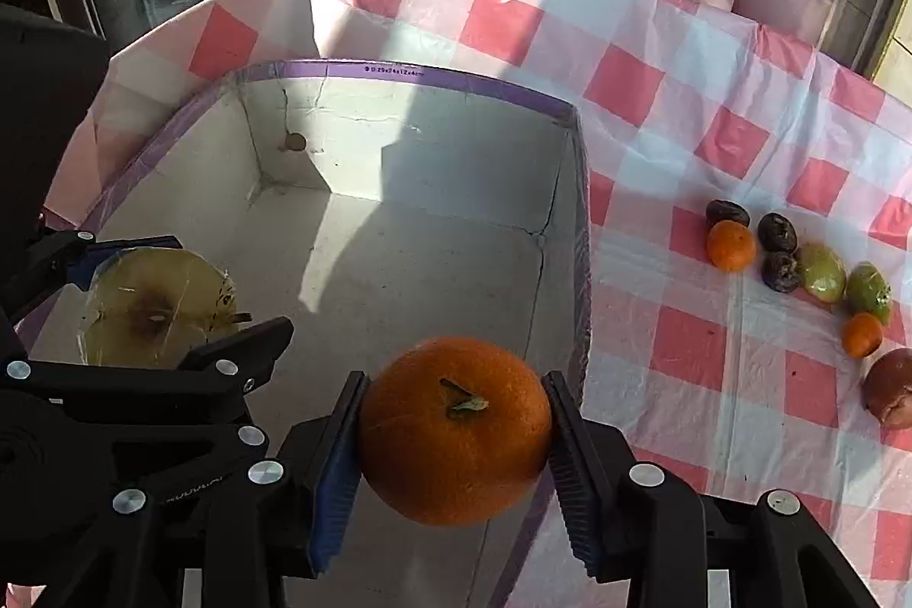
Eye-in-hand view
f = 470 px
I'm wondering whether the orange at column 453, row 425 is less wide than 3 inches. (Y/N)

Y

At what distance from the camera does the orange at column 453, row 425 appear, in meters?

0.088 meters

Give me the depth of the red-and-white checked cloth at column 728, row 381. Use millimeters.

277 millimeters

